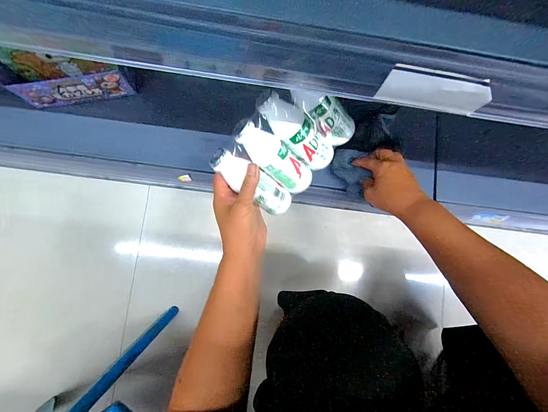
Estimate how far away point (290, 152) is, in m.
0.35
